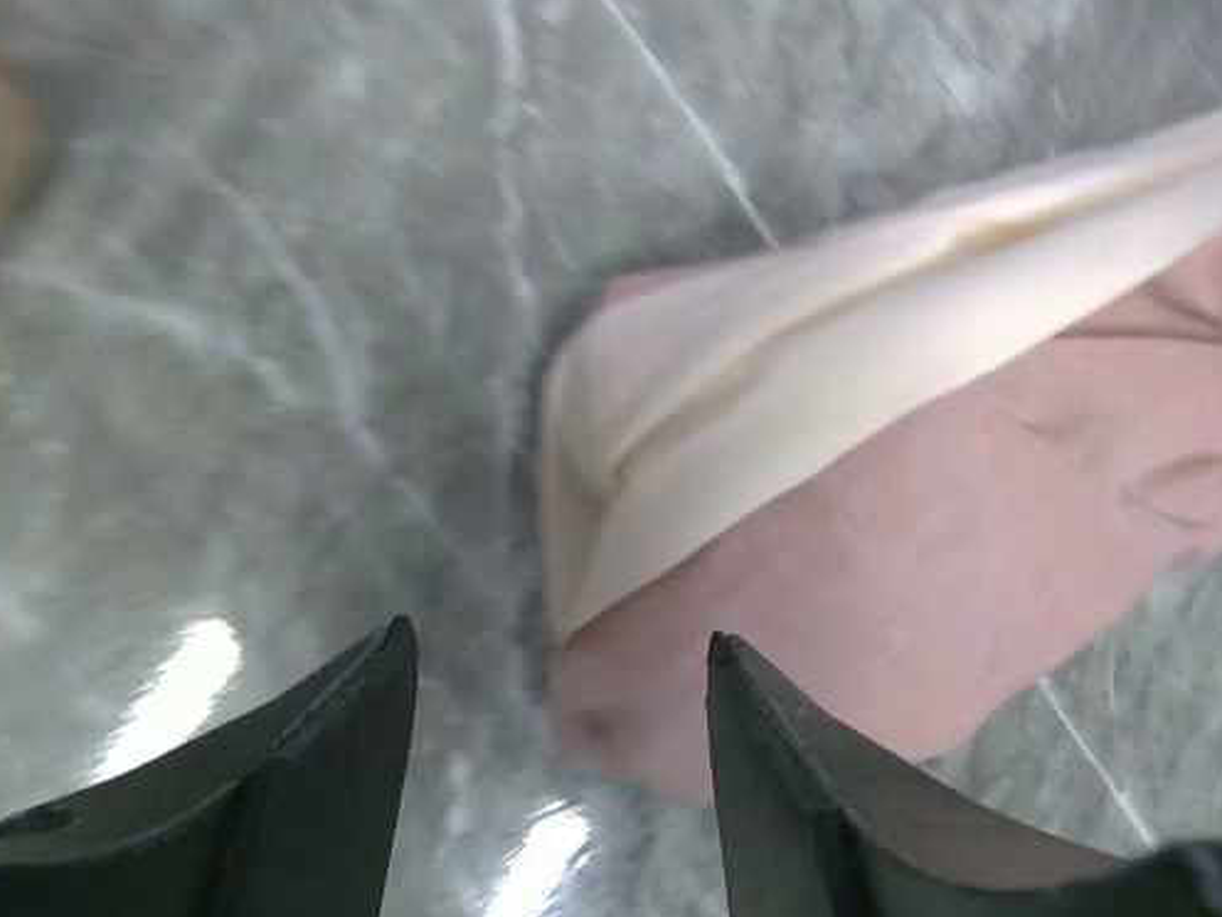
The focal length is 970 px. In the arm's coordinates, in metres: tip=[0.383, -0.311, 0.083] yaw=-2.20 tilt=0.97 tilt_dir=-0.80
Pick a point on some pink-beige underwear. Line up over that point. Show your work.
Pink-beige underwear: at (900, 452)
Going straight down, the gripper lands at: (500, 636)
Offset right in the picture ≈ 0.091 m
Offset up in the picture ≈ 0.044 m
Picture right, in the arm's axes = (cos(yaw), sin(yaw)) = (cos(-2.20), sin(-2.20)) = (-0.589, -0.808)
Picture up, in the arm's axes = (-sin(yaw), cos(yaw)) = (0.808, -0.589)
Move = offset right * picture right + offset up * picture up = 0.091 * (-0.589, -0.808) + 0.044 * (0.808, -0.589) = (-0.018, -0.099) m
Goal = tip + move = (0.383, -0.311) + (-0.018, -0.099) = (0.365, -0.410) m
Distance to move = sqrt((-0.018)^2 + (-0.099)^2) = 0.101 m
Already lined up (within 0.02 m)? 0.101 >= 0.02, so no
